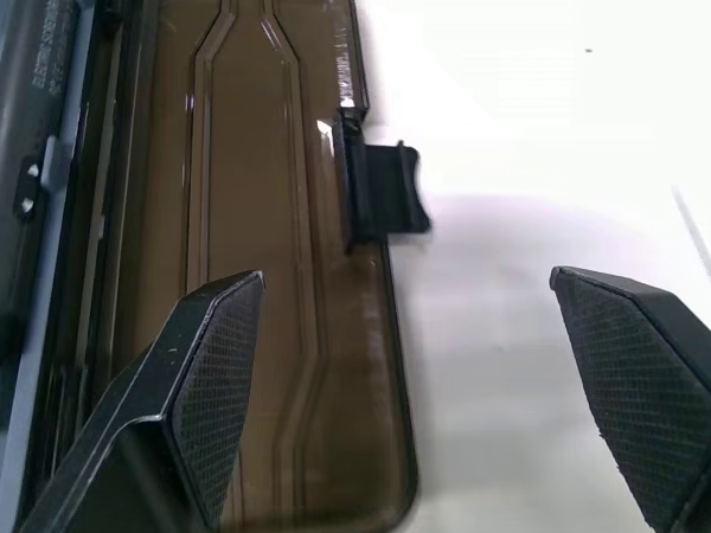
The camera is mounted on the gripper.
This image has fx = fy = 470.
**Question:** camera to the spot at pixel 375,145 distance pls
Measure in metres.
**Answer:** Approx. 0.167 meters.

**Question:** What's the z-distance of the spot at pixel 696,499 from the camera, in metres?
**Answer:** Approx. 0.064 meters.

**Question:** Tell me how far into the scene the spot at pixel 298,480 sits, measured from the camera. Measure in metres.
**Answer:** Approx. 0.119 meters.

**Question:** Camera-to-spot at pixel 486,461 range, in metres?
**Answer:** Approx. 0.128 meters.

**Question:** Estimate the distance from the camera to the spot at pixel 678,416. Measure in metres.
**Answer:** Approx. 0.066 meters.

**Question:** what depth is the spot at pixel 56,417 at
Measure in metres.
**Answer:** Approx. 0.108 meters.

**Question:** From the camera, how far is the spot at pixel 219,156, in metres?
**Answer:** Approx. 0.153 meters.

